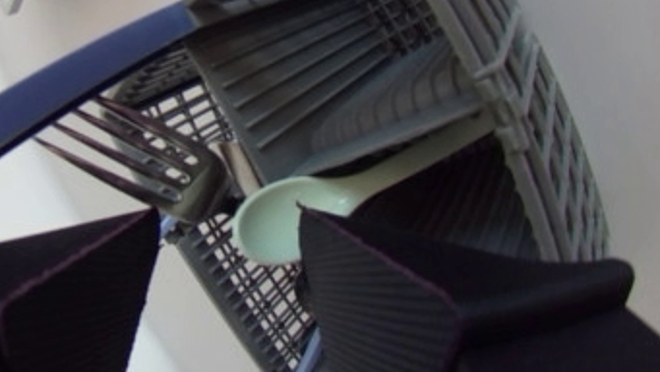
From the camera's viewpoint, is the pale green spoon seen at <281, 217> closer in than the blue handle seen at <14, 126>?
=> no
